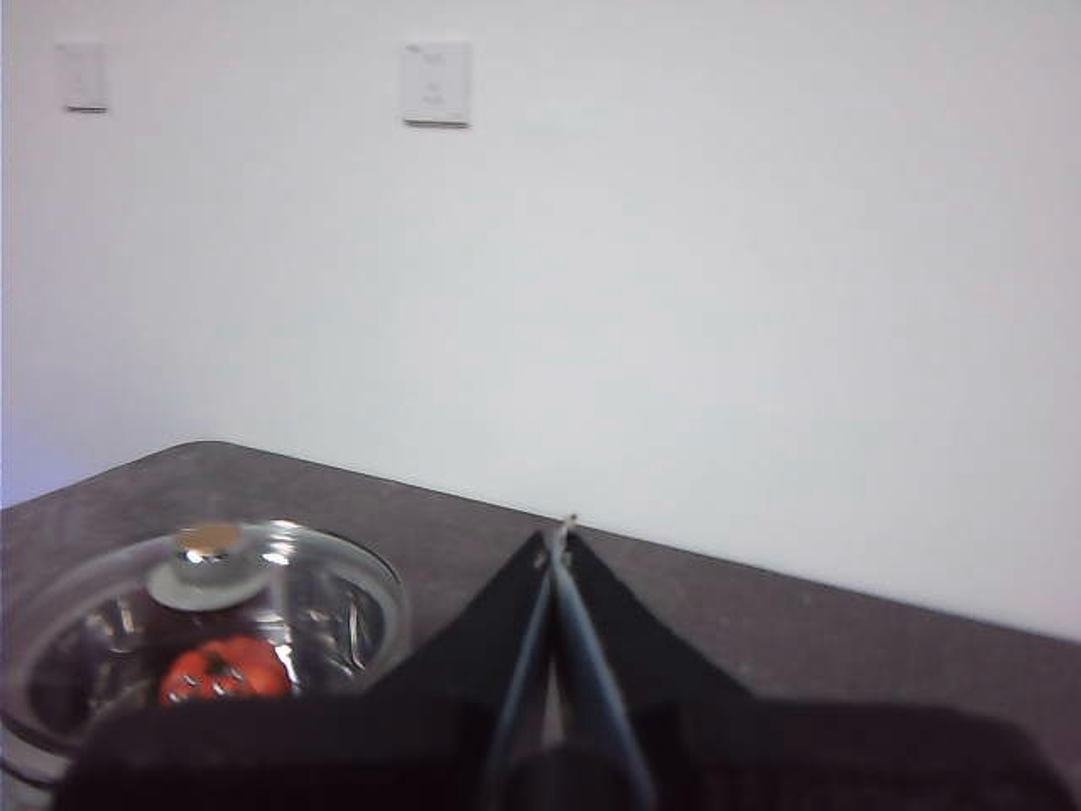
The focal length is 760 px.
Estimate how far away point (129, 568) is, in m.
0.55
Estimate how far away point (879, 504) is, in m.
0.79
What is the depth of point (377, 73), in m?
0.88
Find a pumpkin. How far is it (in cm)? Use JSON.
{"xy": [220, 673], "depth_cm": 48.0}
